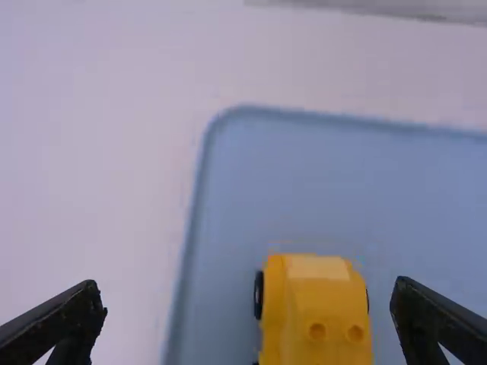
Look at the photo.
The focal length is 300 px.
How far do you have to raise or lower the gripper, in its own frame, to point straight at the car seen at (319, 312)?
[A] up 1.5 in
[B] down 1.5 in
B
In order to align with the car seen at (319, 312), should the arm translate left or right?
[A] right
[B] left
A
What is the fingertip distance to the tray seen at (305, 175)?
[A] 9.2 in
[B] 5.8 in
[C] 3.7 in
B
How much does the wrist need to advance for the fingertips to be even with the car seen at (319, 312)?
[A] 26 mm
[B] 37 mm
A
